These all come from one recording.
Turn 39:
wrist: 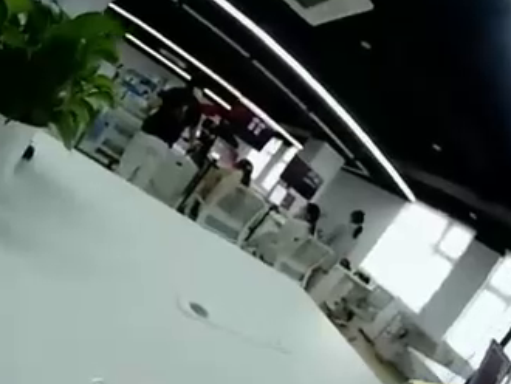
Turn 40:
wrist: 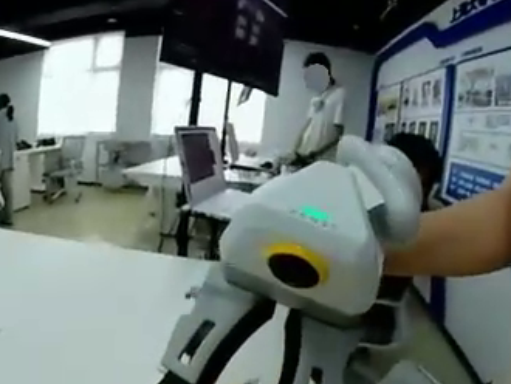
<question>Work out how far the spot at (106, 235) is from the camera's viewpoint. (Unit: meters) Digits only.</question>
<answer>3.05</answer>
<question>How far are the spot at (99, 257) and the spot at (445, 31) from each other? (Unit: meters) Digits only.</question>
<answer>2.89</answer>
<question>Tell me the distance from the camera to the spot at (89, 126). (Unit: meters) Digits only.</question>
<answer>4.92</answer>
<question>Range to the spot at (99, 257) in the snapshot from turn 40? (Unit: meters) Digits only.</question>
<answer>0.81</answer>
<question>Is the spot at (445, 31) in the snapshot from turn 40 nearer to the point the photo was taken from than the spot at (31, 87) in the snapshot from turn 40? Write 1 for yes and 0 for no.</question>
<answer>1</answer>
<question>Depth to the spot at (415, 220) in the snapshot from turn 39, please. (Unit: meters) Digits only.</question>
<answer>5.68</answer>
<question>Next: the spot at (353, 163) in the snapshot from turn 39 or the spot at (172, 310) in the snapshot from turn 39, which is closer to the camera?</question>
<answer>spot at (172, 310) in the snapshot from turn 39</answer>
